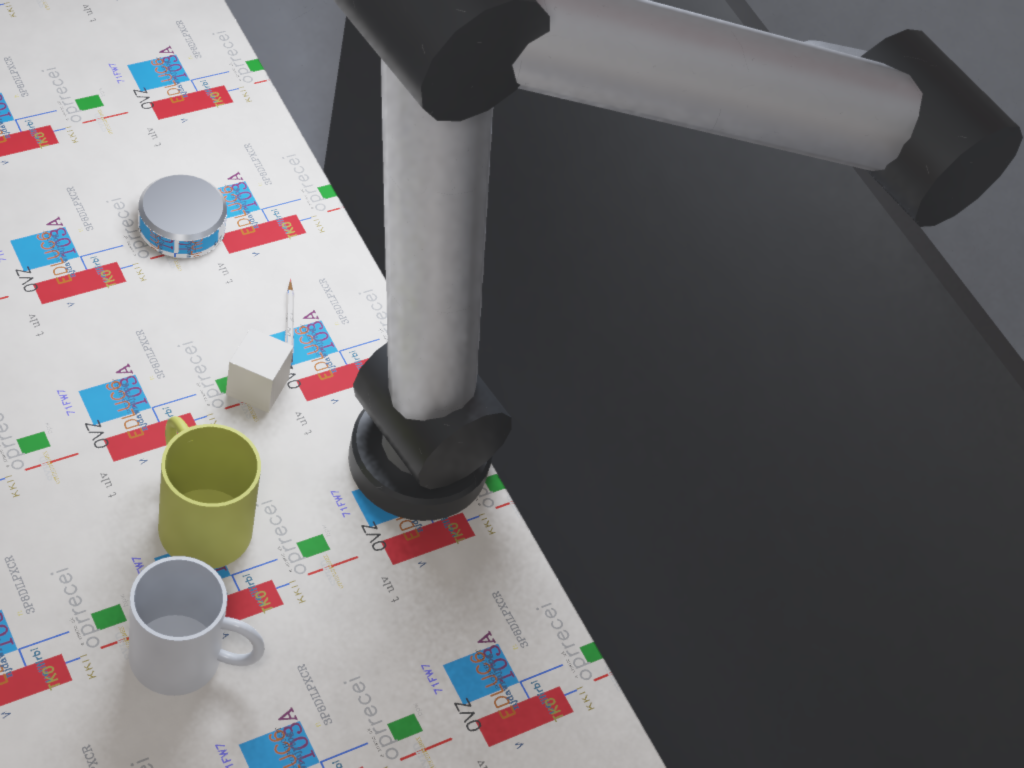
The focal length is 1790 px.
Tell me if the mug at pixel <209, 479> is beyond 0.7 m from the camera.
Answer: yes
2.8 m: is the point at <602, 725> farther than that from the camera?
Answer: no
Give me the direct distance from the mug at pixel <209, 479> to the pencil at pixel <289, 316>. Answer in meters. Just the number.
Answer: 0.21
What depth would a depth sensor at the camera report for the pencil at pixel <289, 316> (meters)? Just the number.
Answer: 1.72
